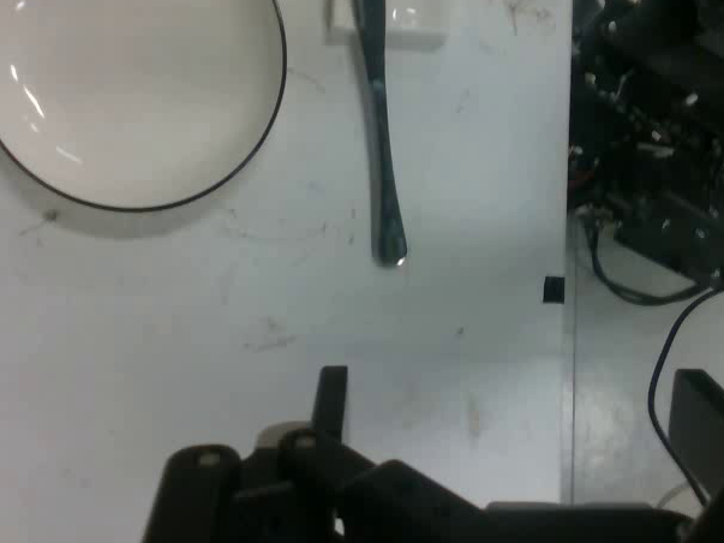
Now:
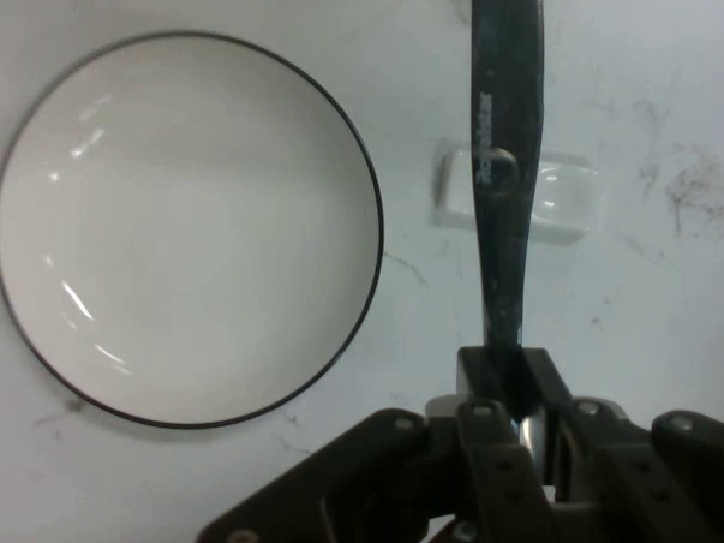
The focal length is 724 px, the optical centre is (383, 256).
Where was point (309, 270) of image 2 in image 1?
[230, 87]
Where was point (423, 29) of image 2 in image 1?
out of view
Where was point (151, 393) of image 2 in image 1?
[114, 192]
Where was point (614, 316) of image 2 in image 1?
[473, 104]
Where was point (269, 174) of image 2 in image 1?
[188, 10]
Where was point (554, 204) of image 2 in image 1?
[415, 11]
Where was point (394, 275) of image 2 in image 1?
[300, 87]
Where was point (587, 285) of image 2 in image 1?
[451, 81]
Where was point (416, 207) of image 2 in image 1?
[311, 29]
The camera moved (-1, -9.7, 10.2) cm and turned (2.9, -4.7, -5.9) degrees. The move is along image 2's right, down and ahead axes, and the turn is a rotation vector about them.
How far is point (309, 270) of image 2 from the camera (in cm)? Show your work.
In image 1: (230, 87)
Lens distortion: small
Corrected for the turn = (230, 87) rotated by (-2.9, 4.7, 5.9) degrees = (308, 116)
Parallax in y = 116 - 270 = -154 px
Pixels from centre = 116 - 256 = -140 px
Depth = (focal length * move down - pixels from centre * move ahead) / parallax = (724 * (-9.7) - (-140) * 10.2) / (-154) = (-7022.8 - (-1428)) / (-154) = -5594.8 / (-154) = 36.3 cm
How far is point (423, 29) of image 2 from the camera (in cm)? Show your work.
In image 1: out of view, so can't triangulate
Depth ~ 36.3 cm
